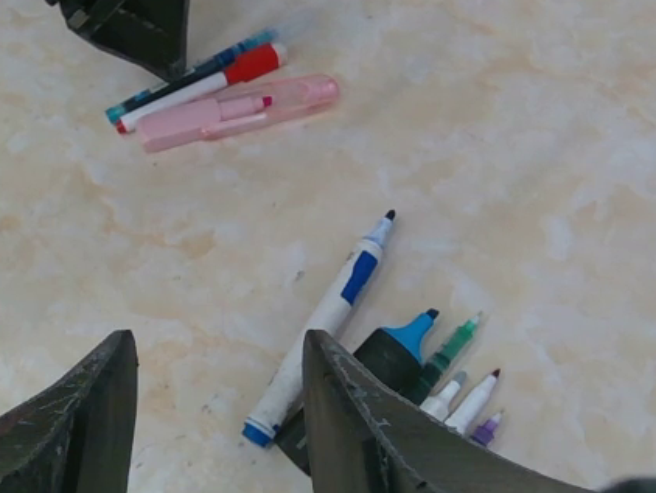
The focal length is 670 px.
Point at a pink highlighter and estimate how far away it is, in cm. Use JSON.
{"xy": [254, 106], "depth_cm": 39.0}
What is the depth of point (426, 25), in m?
0.413
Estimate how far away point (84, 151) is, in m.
0.400
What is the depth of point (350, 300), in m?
0.330
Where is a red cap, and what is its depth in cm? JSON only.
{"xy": [258, 62], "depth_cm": 40.1}
